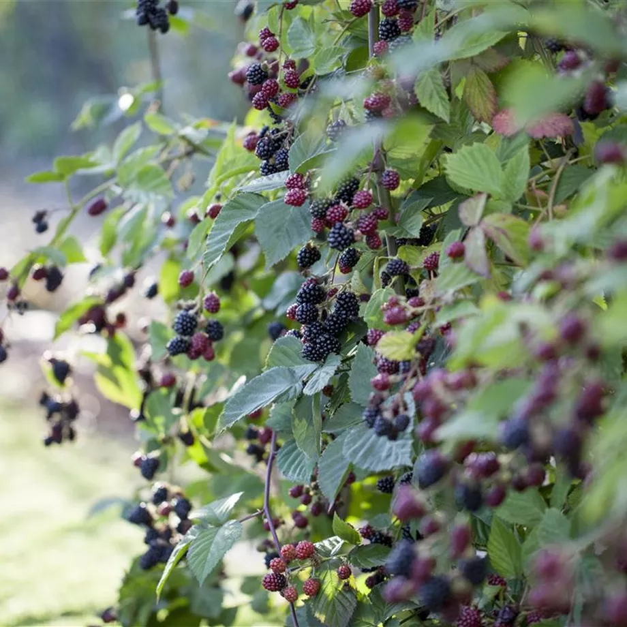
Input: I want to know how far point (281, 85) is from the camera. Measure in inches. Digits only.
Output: 41.6
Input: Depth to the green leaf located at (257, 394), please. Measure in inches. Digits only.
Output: 39.0
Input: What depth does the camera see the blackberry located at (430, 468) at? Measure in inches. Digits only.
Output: 30.0
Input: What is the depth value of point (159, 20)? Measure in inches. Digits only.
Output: 51.5
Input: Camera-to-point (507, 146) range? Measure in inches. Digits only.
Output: 36.3
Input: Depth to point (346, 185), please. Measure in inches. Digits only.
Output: 37.4
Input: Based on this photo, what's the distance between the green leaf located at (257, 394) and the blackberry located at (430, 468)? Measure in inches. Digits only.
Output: 9.9
